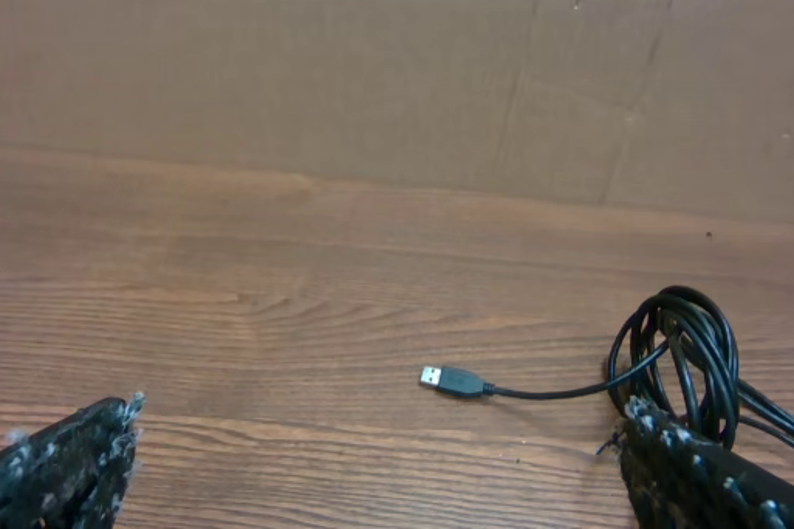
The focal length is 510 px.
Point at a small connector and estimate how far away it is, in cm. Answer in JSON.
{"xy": [457, 382], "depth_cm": 32.8}
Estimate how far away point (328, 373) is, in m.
0.34
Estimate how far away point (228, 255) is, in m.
0.44
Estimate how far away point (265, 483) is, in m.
0.26
